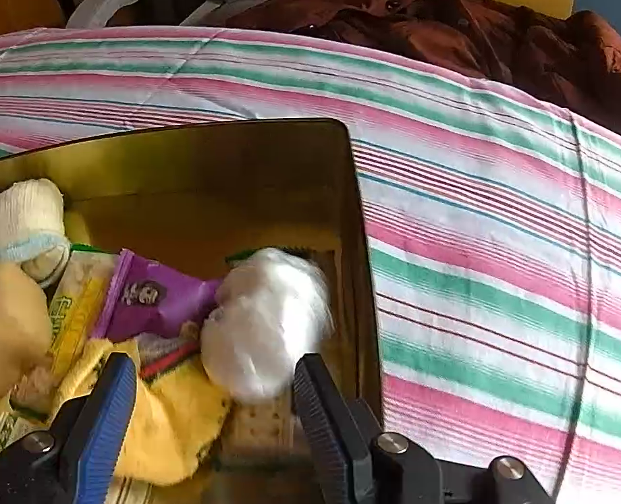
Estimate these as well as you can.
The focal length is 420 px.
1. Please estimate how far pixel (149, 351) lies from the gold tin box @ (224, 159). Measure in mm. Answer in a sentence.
Going straight from pixel (149, 351) to the gold tin box @ (224, 159) covers 124 millimeters.
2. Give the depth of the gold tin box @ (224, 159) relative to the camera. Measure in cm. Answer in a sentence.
The depth of the gold tin box @ (224, 159) is 23.2 centimeters.
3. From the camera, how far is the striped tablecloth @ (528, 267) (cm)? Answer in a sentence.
The z-distance from the camera to the striped tablecloth @ (528, 267) is 22.4 centimeters.
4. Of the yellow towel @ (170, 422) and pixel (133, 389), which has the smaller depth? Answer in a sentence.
Checking the yellow towel @ (170, 422) against pixel (133, 389), the one with less depth is pixel (133, 389).
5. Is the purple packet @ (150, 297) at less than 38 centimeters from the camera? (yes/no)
yes
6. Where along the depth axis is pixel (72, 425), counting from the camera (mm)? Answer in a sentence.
The estimated depth of pixel (72, 425) from the camera is 76 millimeters.
